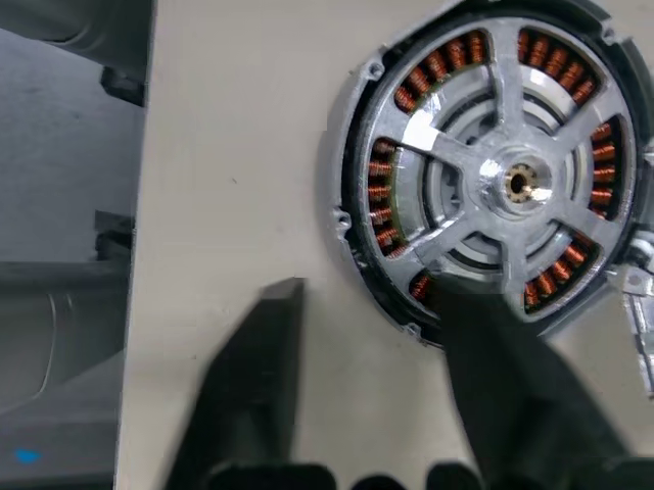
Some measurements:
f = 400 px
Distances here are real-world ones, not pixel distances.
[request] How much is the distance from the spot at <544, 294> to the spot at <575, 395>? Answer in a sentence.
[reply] The real-world distance between the spot at <544, 294> and the spot at <575, 395> is approximately 0.063m.
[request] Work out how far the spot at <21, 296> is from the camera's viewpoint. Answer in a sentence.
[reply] The distance from the camera to the spot at <21, 296> is 0.250m.
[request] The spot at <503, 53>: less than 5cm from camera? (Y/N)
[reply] N
